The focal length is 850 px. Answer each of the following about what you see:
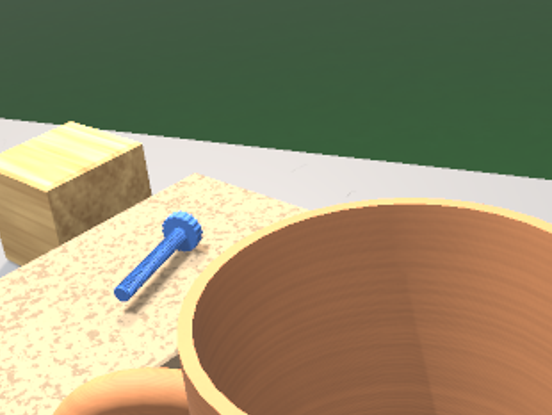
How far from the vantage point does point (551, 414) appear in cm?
20.0

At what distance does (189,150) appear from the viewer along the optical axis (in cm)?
47.2

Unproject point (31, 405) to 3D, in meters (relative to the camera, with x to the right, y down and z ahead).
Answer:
(-0.069, 0.056, 0.235)

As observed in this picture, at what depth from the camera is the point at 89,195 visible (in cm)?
34.5

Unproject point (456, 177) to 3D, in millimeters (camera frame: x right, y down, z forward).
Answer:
(85, -14, 412)

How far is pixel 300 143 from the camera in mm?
2424

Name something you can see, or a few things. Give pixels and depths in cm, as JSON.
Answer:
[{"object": "block", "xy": [61, 187], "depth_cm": 33.3}, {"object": "mug", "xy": [394, 380], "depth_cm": 22.2}, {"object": "bolt", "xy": [177, 237], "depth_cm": 29.2}]

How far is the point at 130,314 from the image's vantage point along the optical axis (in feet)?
0.885

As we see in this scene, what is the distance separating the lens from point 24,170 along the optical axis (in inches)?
13.60

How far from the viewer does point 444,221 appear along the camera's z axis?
19.7cm

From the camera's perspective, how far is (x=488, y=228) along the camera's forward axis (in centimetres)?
19.2
